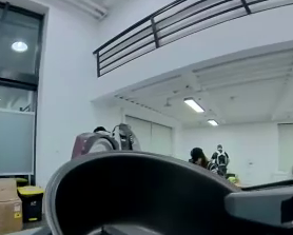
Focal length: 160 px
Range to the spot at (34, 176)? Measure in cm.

It's about 227.4 cm away.

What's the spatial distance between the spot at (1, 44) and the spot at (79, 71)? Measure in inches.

Best guess: 68.7 in.

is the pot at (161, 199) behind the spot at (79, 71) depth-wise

nope

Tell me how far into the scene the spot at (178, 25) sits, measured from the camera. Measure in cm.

The spot at (178, 25) sits about 279.8 cm away.

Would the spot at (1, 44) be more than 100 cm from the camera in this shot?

yep

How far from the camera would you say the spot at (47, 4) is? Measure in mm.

Roughly 2940 mm.

